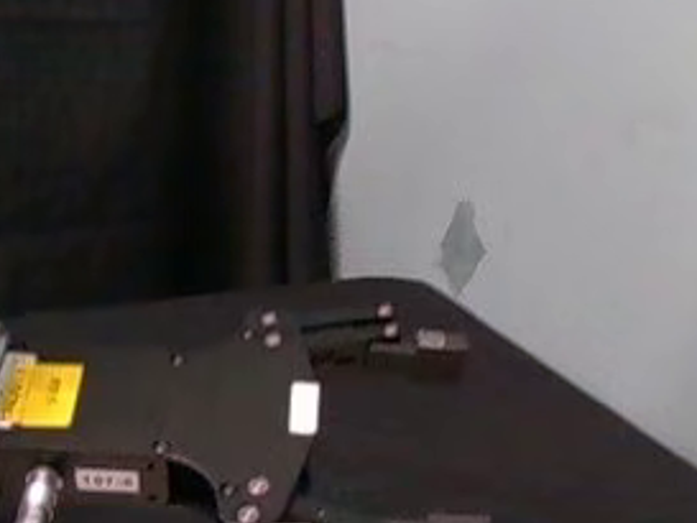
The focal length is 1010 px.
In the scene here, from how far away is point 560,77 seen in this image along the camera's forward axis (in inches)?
25.16

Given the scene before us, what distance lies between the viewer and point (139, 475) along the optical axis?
0.30 m

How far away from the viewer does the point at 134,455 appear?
0.30 m

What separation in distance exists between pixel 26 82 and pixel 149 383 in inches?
25.33

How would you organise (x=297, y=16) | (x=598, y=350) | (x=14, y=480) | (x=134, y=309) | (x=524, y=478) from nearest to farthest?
1. (x=14, y=480)
2. (x=524, y=478)
3. (x=598, y=350)
4. (x=134, y=309)
5. (x=297, y=16)

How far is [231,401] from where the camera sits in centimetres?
31.4

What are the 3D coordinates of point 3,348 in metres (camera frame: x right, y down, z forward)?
(-0.105, 0.027, 0.325)

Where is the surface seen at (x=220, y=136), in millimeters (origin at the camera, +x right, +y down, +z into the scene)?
(-119, -120, 979)

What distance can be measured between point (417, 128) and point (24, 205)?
0.36 meters

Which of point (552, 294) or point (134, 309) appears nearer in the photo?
point (552, 294)

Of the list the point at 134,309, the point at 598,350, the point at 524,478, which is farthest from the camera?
the point at 134,309

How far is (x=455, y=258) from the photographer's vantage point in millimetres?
803

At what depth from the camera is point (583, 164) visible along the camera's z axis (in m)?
0.63

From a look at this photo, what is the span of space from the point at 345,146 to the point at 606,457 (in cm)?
50.8

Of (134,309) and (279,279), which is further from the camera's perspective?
(279,279)

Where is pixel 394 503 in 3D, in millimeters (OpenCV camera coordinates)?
(24, 122, 509)

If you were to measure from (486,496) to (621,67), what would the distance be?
0.26m

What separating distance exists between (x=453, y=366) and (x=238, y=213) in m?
0.65

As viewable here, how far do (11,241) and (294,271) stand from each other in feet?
0.84

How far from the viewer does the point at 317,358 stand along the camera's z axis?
0.34 metres

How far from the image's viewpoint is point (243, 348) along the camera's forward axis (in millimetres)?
331

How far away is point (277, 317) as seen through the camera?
0.35 metres

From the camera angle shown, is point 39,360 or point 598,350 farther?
point 598,350
